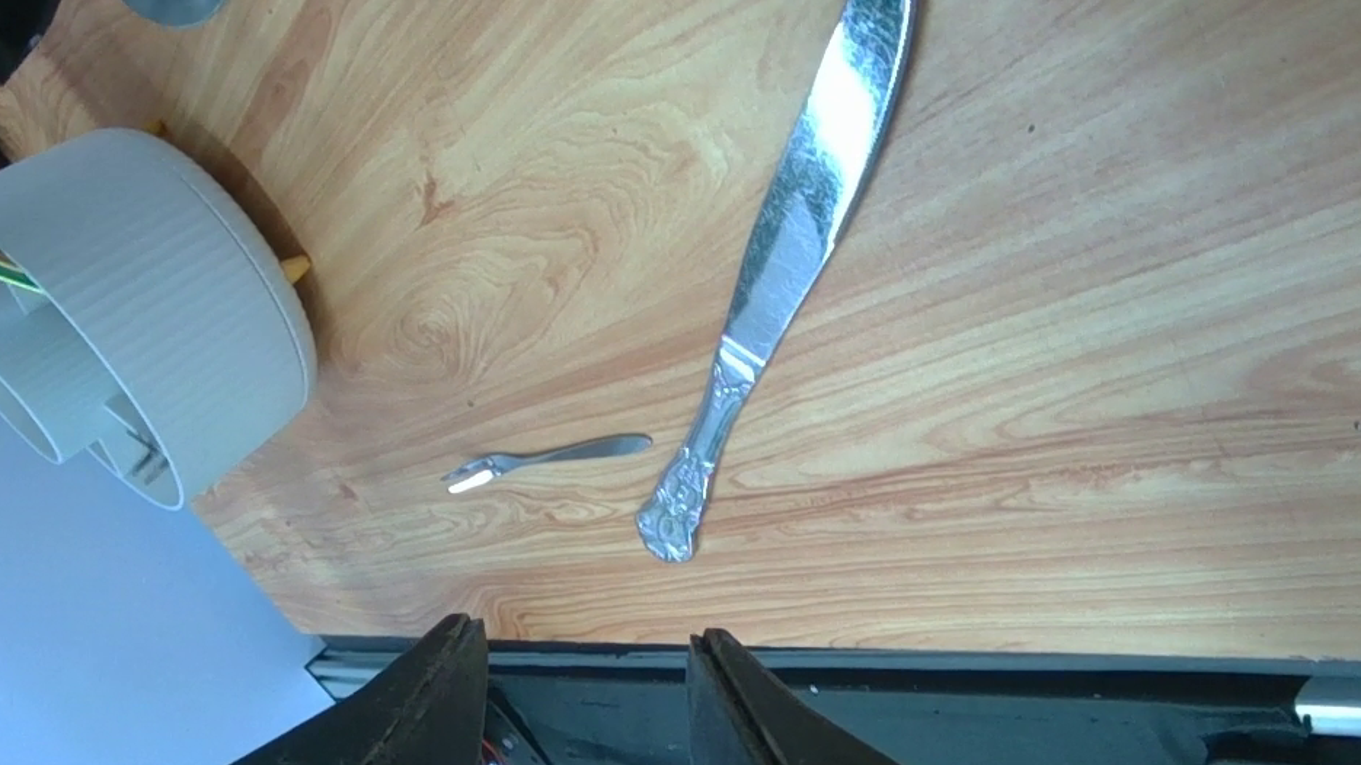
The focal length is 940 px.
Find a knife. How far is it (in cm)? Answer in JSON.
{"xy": [783, 234], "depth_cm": 22.8}
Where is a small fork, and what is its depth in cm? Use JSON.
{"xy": [540, 458], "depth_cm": 37.7}
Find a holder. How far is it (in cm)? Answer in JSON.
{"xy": [139, 301], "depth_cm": 34.3}
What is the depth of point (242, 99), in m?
0.348
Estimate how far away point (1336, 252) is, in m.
0.161
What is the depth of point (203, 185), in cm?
36.8
